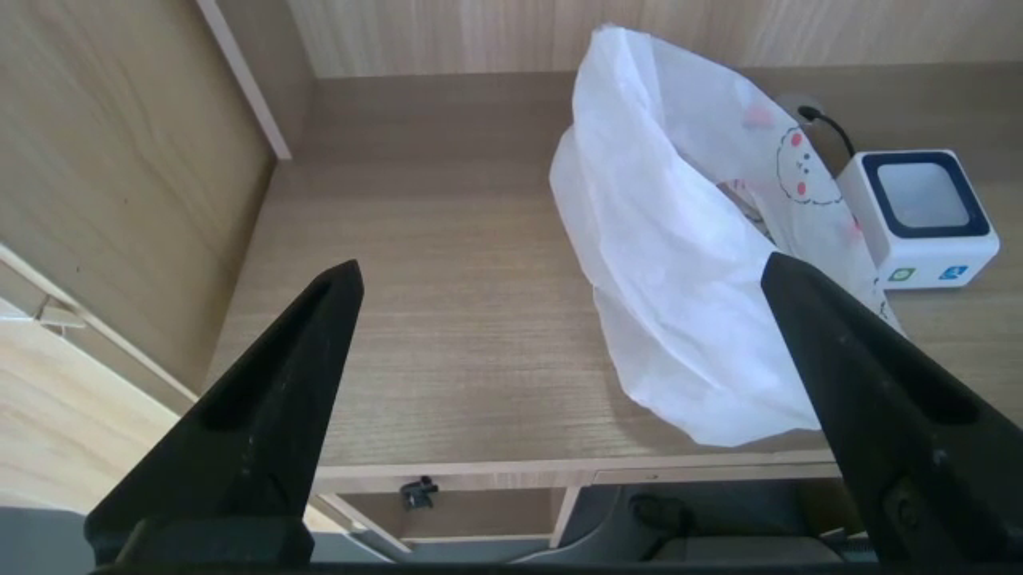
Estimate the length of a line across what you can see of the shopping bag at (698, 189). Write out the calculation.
True span ≈ 31.0 cm
Edge pixels: (641, 33), (788, 430)
Span in the image = √((788 - 641)² + (430 - 33)²) = 423 px
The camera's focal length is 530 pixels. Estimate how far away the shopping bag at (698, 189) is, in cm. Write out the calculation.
Distance from the camera = focal length · true span / span in the image = 530 · 31.0 / 423 = 38.8 cm
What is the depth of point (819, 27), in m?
0.61
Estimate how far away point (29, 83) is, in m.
0.30
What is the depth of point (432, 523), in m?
0.92
